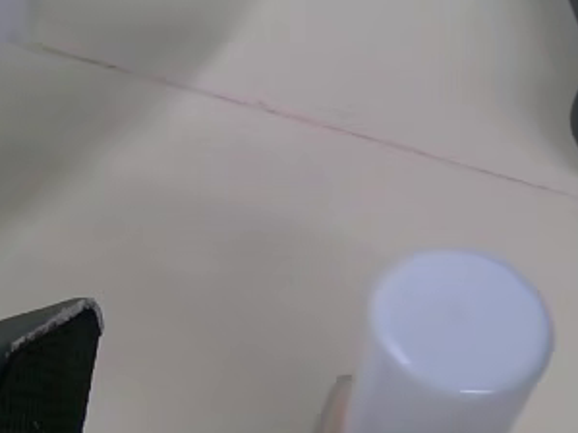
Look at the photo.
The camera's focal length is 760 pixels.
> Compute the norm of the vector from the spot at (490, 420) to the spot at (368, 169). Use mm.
Approx. 180 millimetres.
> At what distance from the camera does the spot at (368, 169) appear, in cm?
Approx. 26.6 centimetres.
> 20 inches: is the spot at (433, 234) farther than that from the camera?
No.
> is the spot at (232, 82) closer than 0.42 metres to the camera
Yes.
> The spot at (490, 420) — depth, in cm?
Approx. 9.1 centimetres.
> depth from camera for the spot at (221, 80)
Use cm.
Approx. 29.5 centimetres.
